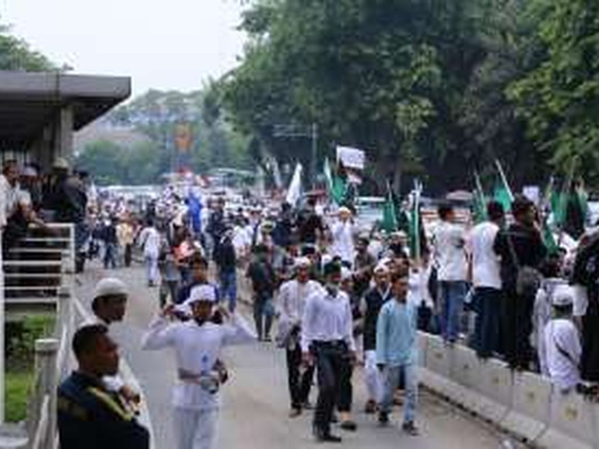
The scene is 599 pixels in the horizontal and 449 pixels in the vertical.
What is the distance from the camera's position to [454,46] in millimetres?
56810

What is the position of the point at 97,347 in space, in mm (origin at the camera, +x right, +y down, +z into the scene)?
(-910, 557, 6441)

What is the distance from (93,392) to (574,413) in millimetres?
7659

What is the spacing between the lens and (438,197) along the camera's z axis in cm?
6009

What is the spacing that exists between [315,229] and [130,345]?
553cm

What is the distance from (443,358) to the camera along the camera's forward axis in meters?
17.9

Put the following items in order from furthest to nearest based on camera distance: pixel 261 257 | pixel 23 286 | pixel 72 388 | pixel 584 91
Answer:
pixel 584 91
pixel 261 257
pixel 23 286
pixel 72 388

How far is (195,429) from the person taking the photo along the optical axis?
10450 millimetres

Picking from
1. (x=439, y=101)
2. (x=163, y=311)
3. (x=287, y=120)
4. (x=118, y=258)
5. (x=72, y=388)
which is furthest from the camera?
(x=287, y=120)

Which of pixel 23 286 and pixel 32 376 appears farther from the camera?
pixel 23 286

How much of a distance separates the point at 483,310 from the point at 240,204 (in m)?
39.2

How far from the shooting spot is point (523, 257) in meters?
14.6

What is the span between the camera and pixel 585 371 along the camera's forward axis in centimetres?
1268

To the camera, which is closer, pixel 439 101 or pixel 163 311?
pixel 163 311

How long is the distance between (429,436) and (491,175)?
41015 millimetres

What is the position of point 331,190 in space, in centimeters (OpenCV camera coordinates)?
(68, -72, 3028)

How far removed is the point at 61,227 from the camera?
1916 cm

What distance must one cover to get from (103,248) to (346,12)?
1683cm

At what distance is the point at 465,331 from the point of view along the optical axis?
58.6 feet

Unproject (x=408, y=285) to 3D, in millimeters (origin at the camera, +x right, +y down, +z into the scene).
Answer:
(1209, 682, 15842)

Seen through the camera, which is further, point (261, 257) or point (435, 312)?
point (261, 257)

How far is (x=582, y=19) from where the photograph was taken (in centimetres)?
3309

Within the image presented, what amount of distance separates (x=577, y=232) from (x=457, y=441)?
7.62 metres
